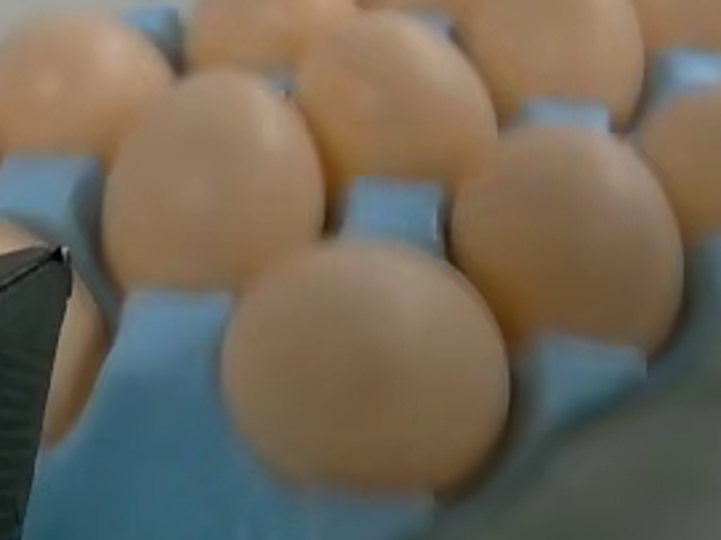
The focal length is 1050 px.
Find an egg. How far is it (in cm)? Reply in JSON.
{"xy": [363, 363], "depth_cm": 14.2}
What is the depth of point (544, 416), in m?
0.156
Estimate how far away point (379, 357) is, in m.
0.142
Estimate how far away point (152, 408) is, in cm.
15.1
